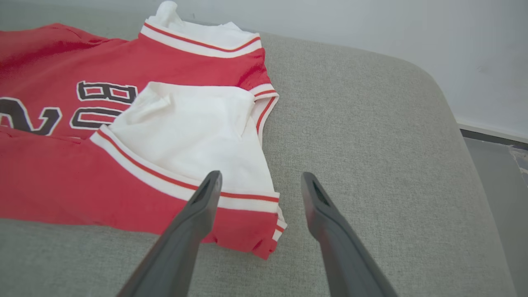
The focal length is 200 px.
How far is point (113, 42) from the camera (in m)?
0.23
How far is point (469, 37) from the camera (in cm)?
43.5
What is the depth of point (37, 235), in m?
0.15
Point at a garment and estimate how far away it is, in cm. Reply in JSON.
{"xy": [116, 180], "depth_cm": 14.4}
